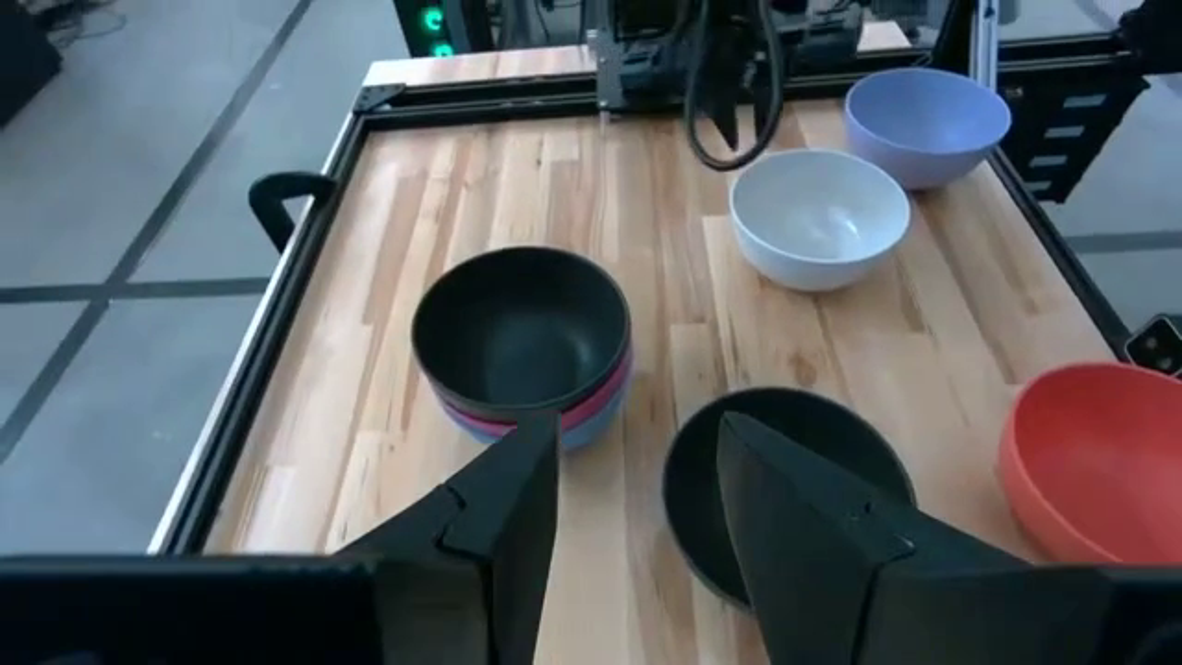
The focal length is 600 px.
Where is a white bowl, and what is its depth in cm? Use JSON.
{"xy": [819, 204], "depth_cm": 58.1}
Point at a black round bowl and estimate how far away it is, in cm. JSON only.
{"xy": [519, 326], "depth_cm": 49.0}
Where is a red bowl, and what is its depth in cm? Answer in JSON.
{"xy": [1090, 460], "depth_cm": 41.2}
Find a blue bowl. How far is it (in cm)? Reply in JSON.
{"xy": [926, 117], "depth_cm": 63.8}
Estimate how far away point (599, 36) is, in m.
0.727
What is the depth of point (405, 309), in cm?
58.4
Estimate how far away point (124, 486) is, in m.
1.492
